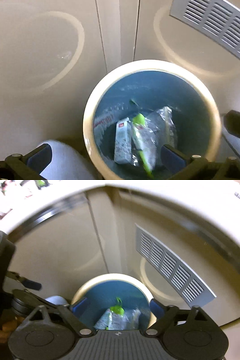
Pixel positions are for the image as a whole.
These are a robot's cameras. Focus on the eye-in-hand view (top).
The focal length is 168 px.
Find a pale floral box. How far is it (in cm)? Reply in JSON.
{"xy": [122, 144], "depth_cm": 48.7}
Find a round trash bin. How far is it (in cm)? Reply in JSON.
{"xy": [88, 110], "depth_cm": 35.5}
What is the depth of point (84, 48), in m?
0.328
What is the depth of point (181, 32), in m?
0.264
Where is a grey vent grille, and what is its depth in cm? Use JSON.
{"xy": [227, 27], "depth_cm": 18.8}
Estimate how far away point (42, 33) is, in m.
0.206
